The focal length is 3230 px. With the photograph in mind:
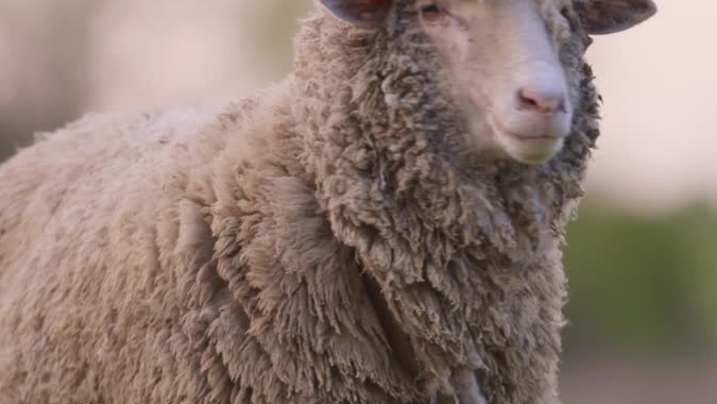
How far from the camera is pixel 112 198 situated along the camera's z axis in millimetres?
8462

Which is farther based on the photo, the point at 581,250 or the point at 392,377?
the point at 581,250

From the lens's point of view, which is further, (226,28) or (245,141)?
(226,28)

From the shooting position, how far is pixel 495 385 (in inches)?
297

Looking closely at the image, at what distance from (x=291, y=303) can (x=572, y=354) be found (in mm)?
35981

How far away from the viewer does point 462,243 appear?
721 centimetres

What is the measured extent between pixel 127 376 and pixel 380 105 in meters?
0.95

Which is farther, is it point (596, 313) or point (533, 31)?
point (596, 313)

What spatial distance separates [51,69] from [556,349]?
33211mm

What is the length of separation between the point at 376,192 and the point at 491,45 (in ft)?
1.59

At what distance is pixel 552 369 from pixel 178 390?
1.06m

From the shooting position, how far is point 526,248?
7.37 metres

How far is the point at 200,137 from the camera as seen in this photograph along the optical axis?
8.20 metres

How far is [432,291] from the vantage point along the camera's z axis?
7.27 m

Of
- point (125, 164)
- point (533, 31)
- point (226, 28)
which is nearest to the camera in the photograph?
point (533, 31)

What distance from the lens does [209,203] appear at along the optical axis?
25.2 feet

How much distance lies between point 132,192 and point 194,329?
0.92m

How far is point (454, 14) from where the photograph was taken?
7092mm

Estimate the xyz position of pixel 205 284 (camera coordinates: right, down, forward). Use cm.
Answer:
(-35, 19, 744)

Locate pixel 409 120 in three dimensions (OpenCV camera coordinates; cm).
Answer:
(11, -18, 709)

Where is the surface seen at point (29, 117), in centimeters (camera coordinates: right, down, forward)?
(-406, -104, 4002)

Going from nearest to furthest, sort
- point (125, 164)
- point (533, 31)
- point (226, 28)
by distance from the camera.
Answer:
point (533, 31), point (125, 164), point (226, 28)

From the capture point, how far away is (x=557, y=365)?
26.8 ft
